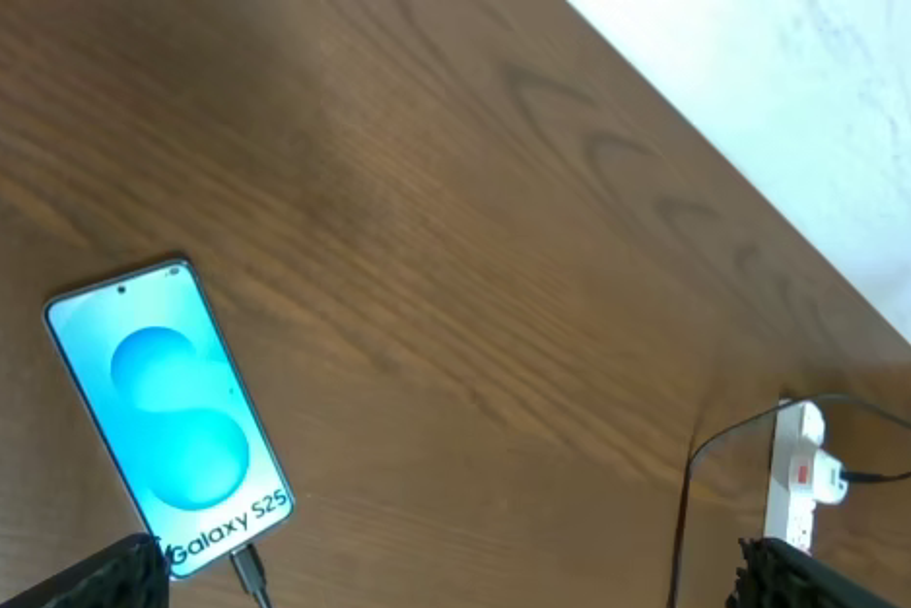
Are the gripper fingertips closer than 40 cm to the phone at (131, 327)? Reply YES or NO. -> YES.
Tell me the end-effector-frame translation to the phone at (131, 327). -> 15.1 cm left, 4.9 cm down, 20.1 cm forward.
